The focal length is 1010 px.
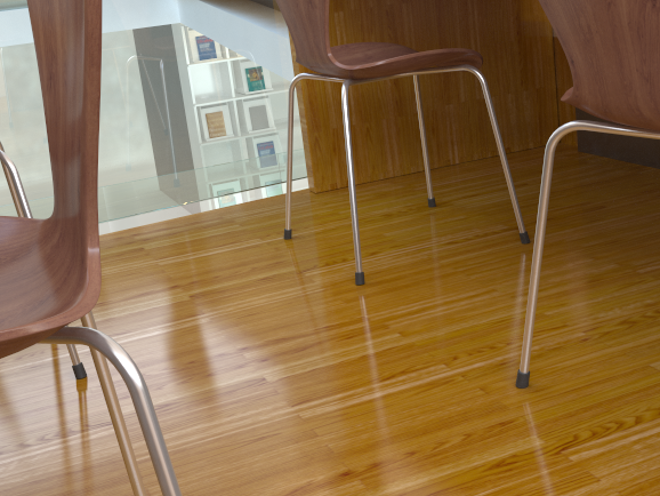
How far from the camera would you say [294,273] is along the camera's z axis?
200cm

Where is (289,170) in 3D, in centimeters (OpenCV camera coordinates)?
(-9, -17, 219)

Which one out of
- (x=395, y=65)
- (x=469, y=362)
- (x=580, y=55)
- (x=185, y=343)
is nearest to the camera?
(x=580, y=55)

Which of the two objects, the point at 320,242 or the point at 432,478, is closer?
the point at 432,478

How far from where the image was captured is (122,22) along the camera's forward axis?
240cm

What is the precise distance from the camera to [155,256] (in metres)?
2.25

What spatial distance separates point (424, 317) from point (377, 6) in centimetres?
118

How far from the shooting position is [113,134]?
244 centimetres

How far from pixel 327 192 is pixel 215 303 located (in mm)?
827

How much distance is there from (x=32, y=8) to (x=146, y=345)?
0.90 meters

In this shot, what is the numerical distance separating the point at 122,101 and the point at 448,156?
890mm

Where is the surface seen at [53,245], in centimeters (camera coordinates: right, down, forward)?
(-23, 0, 84)

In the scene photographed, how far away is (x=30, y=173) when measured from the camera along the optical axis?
2.37m

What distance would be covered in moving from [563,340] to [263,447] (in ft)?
1.62

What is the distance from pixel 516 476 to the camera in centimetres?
115

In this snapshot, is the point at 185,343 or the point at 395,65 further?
the point at 395,65

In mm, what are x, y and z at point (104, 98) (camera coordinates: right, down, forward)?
(-535, -354, 2414)

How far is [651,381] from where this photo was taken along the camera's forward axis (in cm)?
134

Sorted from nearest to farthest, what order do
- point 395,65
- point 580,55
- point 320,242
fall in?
point 580,55 < point 395,65 < point 320,242

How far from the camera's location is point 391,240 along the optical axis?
2137 mm

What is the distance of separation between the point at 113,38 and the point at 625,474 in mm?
1697

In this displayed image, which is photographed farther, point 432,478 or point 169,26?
point 169,26

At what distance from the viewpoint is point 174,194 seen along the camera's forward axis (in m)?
2.54
